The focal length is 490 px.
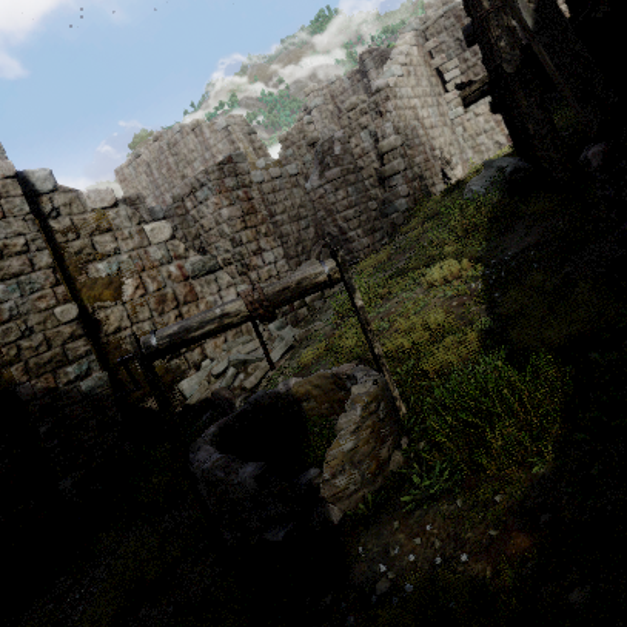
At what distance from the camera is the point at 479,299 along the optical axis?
20.6 ft

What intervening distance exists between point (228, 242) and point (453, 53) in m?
16.3

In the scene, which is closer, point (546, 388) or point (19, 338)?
point (546, 388)

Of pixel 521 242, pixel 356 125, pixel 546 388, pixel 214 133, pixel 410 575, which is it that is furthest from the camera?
pixel 214 133

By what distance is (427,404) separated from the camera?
4857 mm

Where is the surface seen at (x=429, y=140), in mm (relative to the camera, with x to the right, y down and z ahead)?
(4970, -7371, 20378)

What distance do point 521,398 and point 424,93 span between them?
20485 millimetres

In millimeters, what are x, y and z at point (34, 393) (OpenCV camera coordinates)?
(-4449, 1261, 8154)

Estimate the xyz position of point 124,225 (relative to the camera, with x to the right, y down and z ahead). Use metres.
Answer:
(-3.86, -1.81, 10.08)

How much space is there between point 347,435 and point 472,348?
1.81 m

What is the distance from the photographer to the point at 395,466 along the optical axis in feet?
14.1

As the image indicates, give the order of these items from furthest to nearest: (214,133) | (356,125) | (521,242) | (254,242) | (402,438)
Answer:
(214,133) > (356,125) > (254,242) > (521,242) > (402,438)

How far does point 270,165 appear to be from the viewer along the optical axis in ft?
78.3

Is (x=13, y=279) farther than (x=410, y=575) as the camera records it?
Yes

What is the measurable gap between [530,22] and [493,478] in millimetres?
3824

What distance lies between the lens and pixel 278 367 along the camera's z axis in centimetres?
997

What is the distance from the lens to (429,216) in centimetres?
1481

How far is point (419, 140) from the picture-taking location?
19011mm

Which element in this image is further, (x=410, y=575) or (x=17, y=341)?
(x=17, y=341)

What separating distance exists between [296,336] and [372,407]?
638cm

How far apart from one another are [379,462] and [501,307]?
243cm

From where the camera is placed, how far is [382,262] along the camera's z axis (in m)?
12.8

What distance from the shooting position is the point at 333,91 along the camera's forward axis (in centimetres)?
3075
